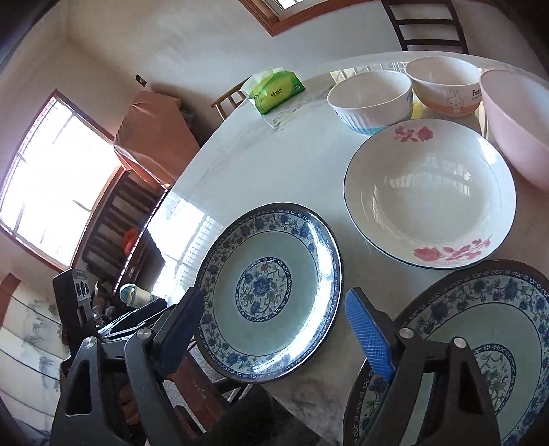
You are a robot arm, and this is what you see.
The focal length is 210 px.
Prompt: Which of the spot at (234,95) or the rose plate seen at (429,192) is the shorter distance from the camera? Tell me briefly.
Response: Should be the rose plate seen at (429,192).

Prompt: What is the distance between the spot at (341,371) and the spot at (127,180), measured point to point? Tell me briefly.
Response: Best guess: 294.9 centimeters.

Prompt: what depth is the spot at (95,215) at
Tell me briefly.
Response: Estimated at 197.6 centimeters.

Prompt: Of the spot at (128,342) and the spot at (341,371), is the latter farther from the camera? Answer yes or no.
Response: yes

Prompt: Looking at this photo, what's the depth of the spot at (223,144)? Answer in a sentence.
Response: That's 51.3 centimeters.

Prompt: Quick one: depth of the spot at (268,82)? Tell me briefly.
Response: 40.7 centimeters.

